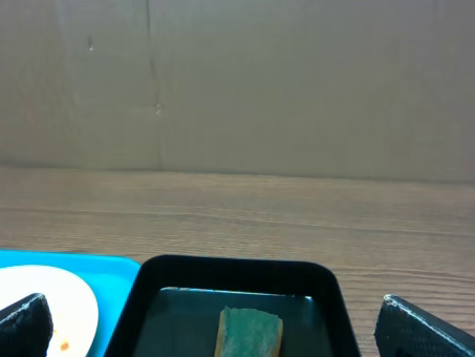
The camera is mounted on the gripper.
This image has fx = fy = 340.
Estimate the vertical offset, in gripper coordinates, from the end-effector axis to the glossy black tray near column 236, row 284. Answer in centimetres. 16.5 centimetres down
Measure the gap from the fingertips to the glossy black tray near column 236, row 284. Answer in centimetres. 26.5 centimetres
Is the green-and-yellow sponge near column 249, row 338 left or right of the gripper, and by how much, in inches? 1.1 inches to the right
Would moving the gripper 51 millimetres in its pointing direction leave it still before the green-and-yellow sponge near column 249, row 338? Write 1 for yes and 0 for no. 1
